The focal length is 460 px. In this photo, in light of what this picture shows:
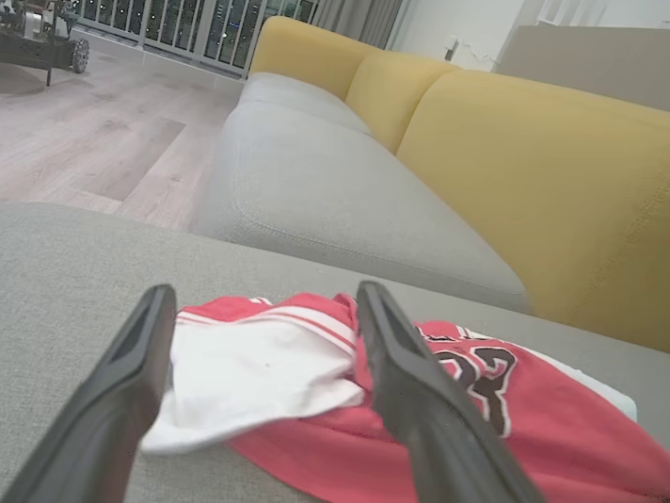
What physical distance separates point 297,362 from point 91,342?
14.0 cm

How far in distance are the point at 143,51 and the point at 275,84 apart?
1.91 meters

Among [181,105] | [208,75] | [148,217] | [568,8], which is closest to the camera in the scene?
[148,217]

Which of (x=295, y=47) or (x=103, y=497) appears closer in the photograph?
(x=103, y=497)

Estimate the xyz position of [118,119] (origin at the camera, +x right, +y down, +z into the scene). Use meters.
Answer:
(-0.992, -0.609, 1.947)

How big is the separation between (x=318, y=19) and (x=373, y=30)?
0.42 metres

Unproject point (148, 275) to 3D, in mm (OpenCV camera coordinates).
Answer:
(-164, 22, 386)

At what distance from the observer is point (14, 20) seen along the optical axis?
220.6 centimetres

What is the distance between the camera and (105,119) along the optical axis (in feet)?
6.21

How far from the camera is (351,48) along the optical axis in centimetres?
257.9

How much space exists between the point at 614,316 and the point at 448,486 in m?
0.87

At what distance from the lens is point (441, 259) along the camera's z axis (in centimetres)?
78.6

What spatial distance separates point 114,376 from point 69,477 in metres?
0.02

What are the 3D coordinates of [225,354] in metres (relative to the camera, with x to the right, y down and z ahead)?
(-0.072, 0.067, 0.296)

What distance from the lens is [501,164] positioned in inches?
43.18

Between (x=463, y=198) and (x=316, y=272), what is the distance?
2.553ft

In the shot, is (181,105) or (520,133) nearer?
(520,133)

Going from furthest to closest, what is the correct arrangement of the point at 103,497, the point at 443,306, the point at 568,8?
the point at 568,8, the point at 443,306, the point at 103,497

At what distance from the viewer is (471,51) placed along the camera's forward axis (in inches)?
81.94

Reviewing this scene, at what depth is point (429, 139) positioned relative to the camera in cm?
149.6

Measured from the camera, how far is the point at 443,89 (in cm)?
151.7

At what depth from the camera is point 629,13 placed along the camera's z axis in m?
1.67

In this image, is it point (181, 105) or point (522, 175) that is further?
point (181, 105)
